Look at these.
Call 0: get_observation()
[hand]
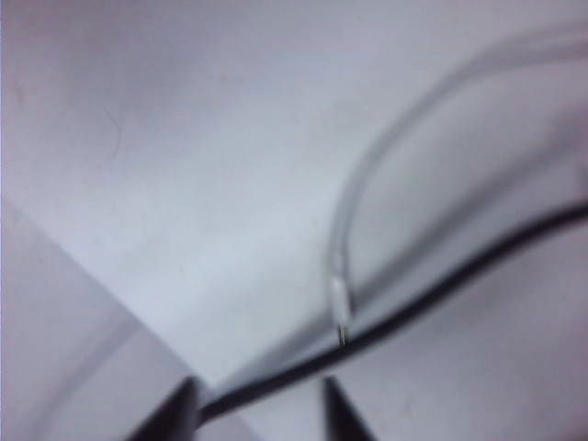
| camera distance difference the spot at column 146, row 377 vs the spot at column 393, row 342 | 3.6 cm |
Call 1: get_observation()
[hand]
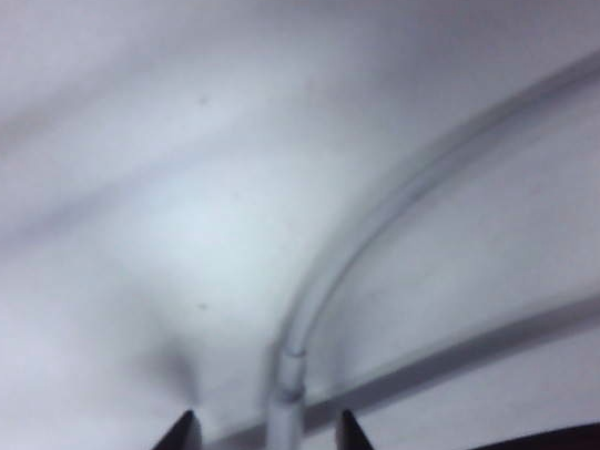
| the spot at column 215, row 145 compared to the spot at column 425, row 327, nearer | the spot at column 215, row 145 |
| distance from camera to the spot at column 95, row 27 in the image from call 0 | 16.2 cm |
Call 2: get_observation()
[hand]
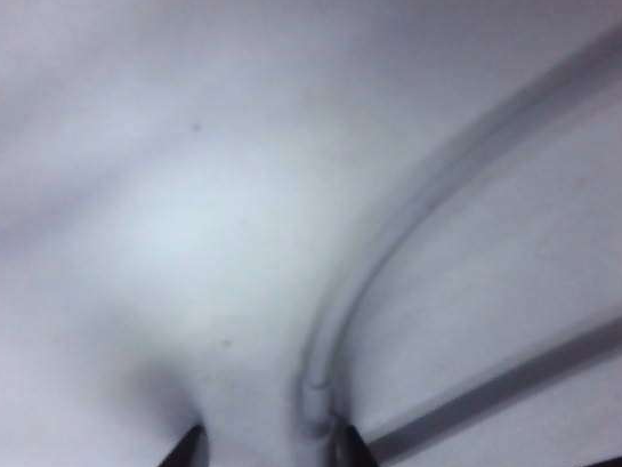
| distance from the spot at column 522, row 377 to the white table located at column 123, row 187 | 8.3 cm |
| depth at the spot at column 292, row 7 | 7.2 cm |
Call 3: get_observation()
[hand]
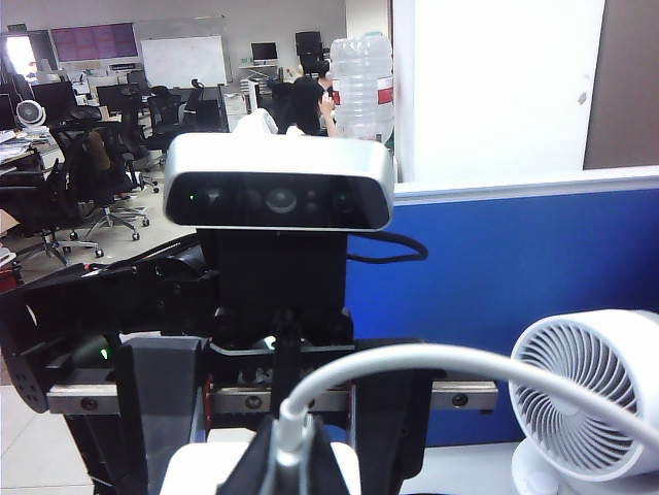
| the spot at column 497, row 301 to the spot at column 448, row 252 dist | 10.8 cm |
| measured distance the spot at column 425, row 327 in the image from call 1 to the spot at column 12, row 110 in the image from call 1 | 8.7 cm |
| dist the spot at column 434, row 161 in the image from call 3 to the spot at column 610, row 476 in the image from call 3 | 126.0 cm |
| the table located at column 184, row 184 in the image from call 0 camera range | 17.0 cm |
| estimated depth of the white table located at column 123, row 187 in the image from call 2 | 8.2 cm |
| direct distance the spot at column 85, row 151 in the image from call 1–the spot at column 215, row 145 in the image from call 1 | 2.1 cm |
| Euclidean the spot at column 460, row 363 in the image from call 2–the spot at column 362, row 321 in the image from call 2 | 2.3 cm |
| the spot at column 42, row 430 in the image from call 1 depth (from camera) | 11.1 cm |
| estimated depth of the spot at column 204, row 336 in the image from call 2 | 9.5 cm |
